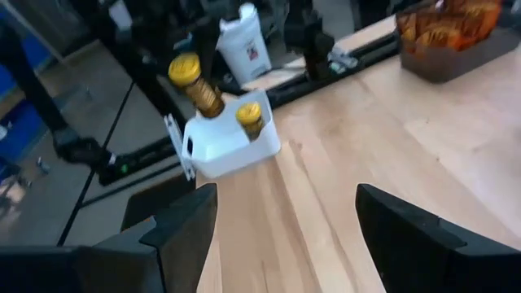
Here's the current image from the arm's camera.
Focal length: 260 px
So is the yellow-lidded spice jar at pixel (185,76) left of the fingers, or right of them? -> Left
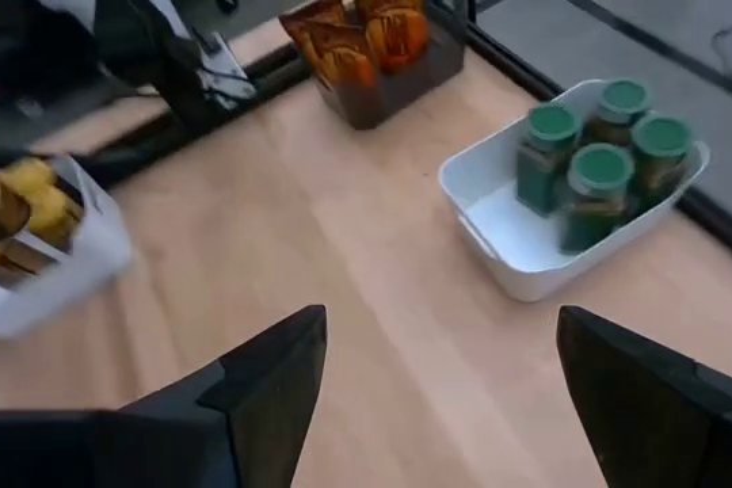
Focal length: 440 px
So is the lid at pixel (662,134) left of the fingers, or right of them? -> Right
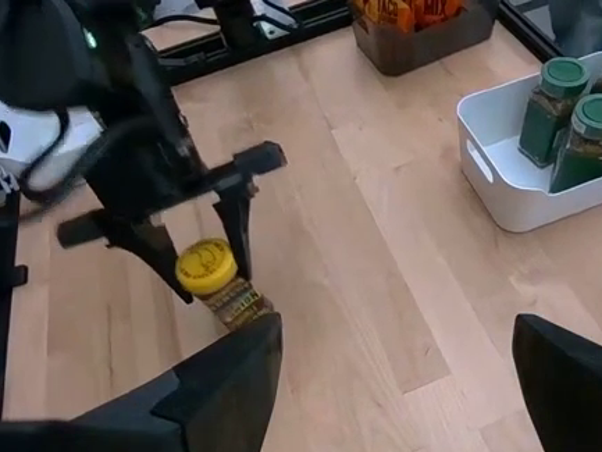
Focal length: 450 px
So is the yellow-lidded spice jar at pixel (206,270) left of the fingers, or right of them? -> Left
